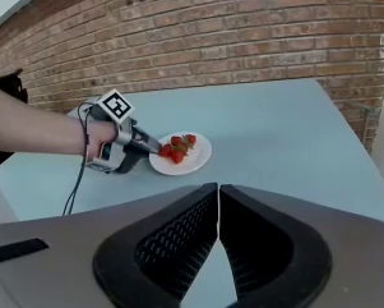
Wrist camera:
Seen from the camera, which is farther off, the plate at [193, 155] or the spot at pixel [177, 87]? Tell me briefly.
The spot at pixel [177, 87] lies farther out.
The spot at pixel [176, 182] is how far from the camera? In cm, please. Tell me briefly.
Its depth is about 46.0 centimeters.
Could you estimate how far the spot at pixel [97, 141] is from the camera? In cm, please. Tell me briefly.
Somewhere near 38.4 centimeters.
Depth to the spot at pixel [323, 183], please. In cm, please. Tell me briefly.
Roughly 34.6 centimeters from the viewpoint.
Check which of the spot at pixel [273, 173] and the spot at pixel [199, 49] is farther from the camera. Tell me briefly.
The farther one is the spot at pixel [199, 49].
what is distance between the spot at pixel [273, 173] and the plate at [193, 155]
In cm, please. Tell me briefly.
About 20.0 centimeters apart.
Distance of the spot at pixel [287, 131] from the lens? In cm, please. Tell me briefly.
I'd say 48.3 centimeters.
